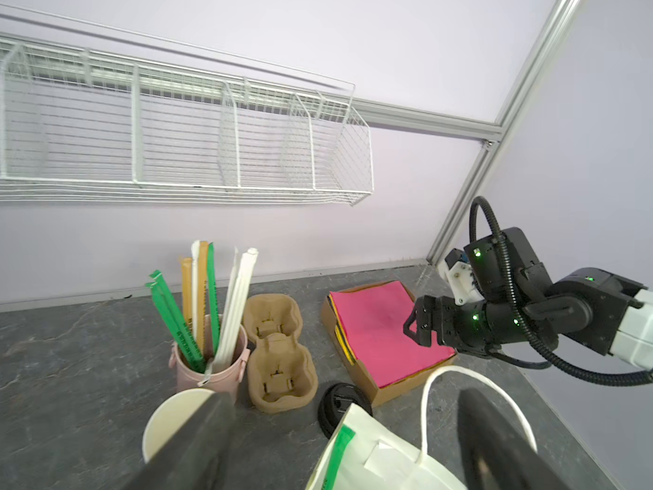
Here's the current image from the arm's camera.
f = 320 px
Pixel (21, 321) sits deeper in the scene than pixel (79, 440), by 0.10 m.
Between pixel (65, 482) and pixel (302, 66), the one lying at greater depth is pixel (302, 66).
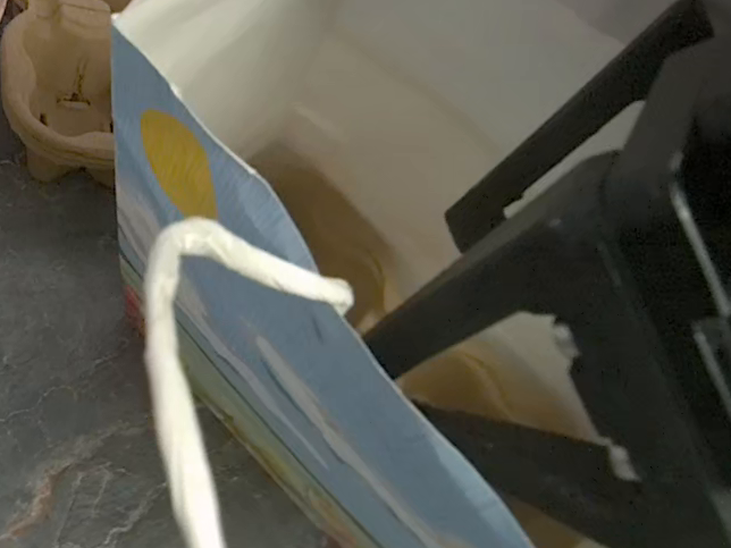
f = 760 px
Pixel (488, 427) sits deeper in the scene than pixel (616, 267), by 0.04 m.
Between pixel (688, 138) and pixel (83, 323), the one lying at greater depth is pixel (83, 323).
